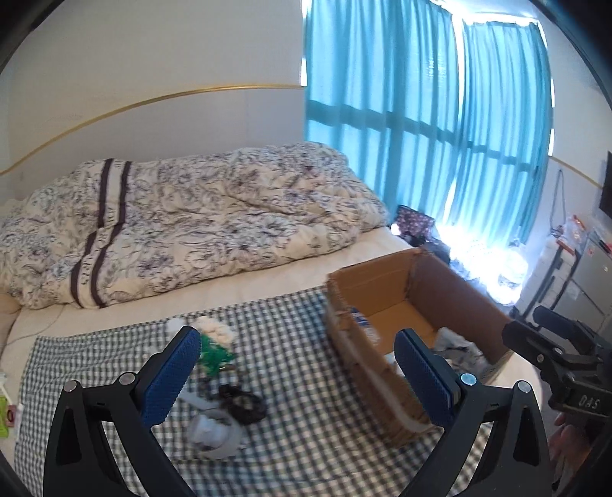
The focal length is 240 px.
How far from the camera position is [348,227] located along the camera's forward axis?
65.8 centimetres

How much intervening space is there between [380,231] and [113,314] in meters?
0.880

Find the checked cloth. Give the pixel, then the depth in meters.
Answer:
(291, 344), 0.436 meters

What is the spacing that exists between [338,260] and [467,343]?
0.435 metres

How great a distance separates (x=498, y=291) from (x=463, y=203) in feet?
3.349

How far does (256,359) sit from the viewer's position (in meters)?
0.412

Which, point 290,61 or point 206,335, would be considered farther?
point 290,61

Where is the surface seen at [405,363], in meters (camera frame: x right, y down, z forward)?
(0.050, 0.047, 0.094)

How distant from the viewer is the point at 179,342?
8.8 cm

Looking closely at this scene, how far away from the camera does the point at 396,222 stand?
196.4 cm

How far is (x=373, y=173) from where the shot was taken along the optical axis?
1.600 m

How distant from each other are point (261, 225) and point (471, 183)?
2.170 metres

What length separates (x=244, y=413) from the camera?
0.995ft

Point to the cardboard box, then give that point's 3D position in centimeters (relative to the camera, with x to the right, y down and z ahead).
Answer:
(455, 289), at (29.2, 5.0, 36.0)

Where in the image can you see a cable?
(238,401)

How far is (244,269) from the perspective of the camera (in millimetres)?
618

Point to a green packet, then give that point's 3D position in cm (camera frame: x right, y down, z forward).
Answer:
(216, 353), at (-14.8, 16.9, 39.8)

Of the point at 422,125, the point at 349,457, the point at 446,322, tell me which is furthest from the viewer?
the point at 422,125

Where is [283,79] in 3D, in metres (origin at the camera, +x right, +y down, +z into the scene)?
(-0.075, -1.016, 1.016)

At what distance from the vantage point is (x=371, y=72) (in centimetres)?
114.2

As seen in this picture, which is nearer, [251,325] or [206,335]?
[206,335]
